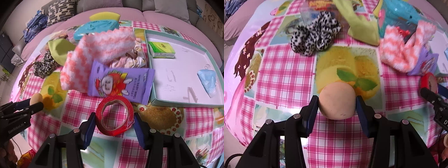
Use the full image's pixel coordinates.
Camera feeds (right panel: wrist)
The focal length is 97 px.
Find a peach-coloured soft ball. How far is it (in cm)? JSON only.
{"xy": [337, 101], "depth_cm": 10.6}
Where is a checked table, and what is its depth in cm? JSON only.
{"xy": [286, 68], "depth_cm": 16.4}
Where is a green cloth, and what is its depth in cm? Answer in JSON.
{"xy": [358, 24], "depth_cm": 14.0}
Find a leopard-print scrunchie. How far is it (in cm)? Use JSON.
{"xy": [315, 36], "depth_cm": 15.5}
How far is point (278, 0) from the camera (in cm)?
28.1
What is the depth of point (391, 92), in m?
0.15
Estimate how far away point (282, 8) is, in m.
0.24
